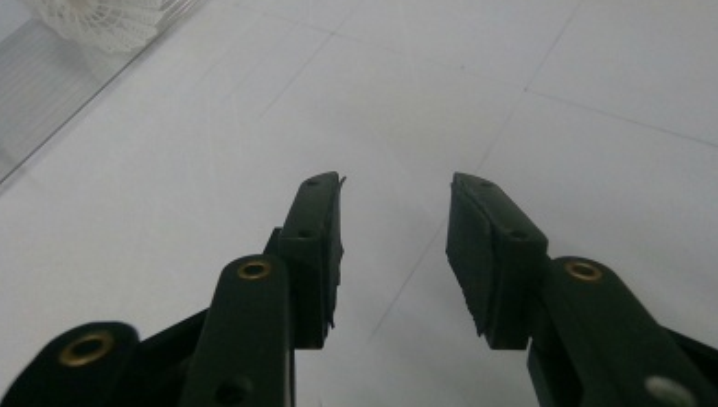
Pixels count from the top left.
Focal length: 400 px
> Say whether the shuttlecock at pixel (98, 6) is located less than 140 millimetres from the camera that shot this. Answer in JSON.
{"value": false}
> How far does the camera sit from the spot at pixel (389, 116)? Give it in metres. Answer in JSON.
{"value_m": 0.201}
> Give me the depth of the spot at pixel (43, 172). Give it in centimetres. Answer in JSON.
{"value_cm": 24.4}
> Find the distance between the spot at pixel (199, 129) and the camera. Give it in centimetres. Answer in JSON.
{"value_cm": 22.9}
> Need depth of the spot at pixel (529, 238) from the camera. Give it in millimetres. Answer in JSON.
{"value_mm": 77}
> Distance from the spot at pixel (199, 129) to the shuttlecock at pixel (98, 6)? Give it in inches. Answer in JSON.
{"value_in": 7.2}
